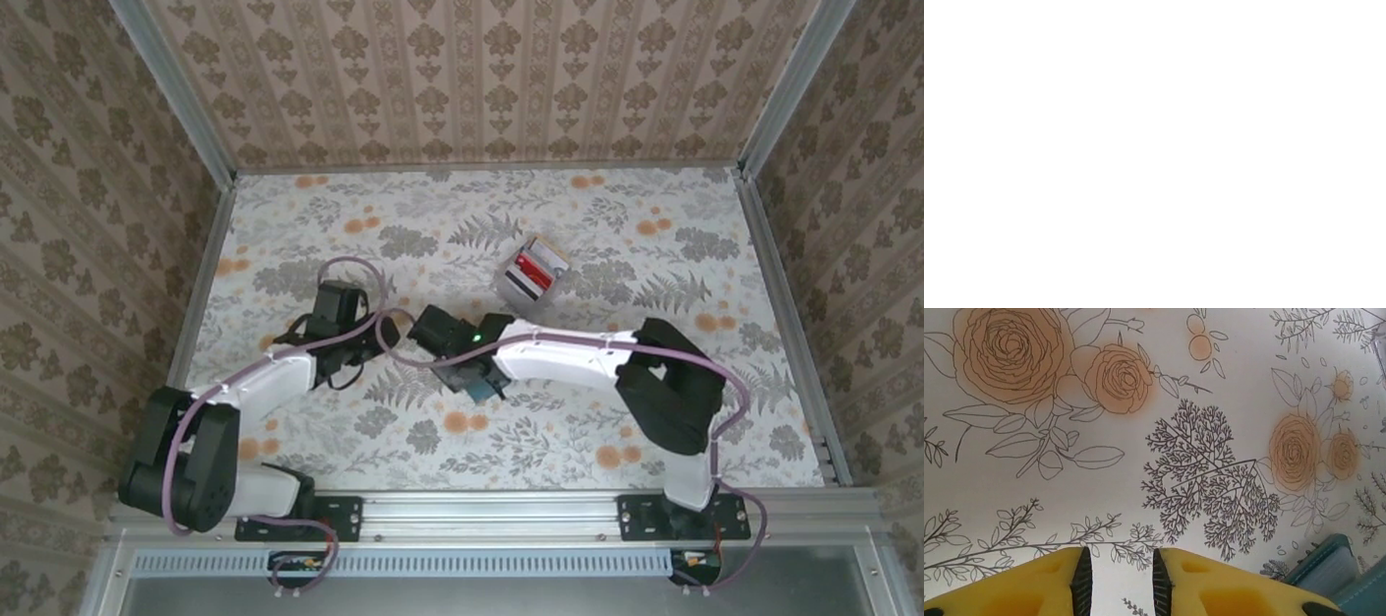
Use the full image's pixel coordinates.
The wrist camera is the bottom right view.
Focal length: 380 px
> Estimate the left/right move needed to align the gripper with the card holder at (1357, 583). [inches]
right by 4.2 in
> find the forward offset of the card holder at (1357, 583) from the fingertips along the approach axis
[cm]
5.3 cm
